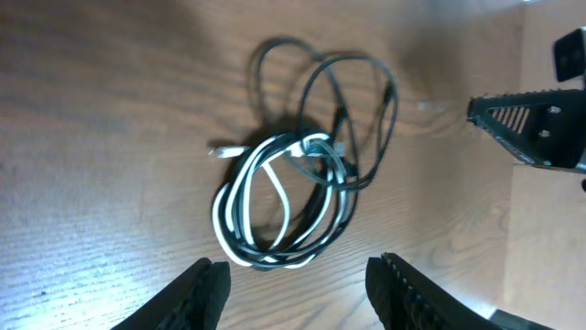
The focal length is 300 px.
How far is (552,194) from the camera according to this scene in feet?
2.38

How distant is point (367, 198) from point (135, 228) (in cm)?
25.0

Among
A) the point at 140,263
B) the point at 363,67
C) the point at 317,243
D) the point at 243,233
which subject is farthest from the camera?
the point at 363,67

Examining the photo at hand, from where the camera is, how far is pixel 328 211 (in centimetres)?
30.7

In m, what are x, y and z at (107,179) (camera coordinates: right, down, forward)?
(-0.111, 0.008, 0.175)

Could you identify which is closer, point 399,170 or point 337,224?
point 337,224

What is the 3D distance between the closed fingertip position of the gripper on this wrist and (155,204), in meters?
0.14

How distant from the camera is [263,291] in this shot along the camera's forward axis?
0.26 meters

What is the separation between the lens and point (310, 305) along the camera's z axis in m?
0.30

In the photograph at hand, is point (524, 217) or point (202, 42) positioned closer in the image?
point (202, 42)

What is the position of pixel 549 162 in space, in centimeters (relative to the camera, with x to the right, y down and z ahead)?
(21.4, -0.2, 24.7)

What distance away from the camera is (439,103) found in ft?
1.52

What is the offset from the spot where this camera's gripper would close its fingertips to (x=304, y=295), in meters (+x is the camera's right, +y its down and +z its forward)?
(0.010, 0.095, 0.198)

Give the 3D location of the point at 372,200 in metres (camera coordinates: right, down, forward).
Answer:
(0.093, 0.042, 0.360)

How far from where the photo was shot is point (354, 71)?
0.32 metres

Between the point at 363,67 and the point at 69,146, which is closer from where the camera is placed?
the point at 69,146

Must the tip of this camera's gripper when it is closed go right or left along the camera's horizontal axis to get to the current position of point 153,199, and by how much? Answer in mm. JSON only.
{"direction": "left", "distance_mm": 92}

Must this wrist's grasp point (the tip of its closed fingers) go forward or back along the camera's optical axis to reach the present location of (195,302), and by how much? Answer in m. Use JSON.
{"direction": "back", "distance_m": 0.019}

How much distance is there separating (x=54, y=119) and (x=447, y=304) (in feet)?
0.64

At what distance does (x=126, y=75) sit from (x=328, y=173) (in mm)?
184

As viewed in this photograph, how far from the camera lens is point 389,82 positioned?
0.37 meters

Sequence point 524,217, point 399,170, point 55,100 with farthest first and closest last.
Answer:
point 524,217 → point 399,170 → point 55,100

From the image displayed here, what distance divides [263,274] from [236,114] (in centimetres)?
13.8

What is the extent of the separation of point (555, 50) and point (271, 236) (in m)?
0.33

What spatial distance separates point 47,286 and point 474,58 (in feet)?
2.19

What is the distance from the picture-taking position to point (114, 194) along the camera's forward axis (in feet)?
0.58

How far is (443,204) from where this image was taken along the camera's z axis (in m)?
0.50
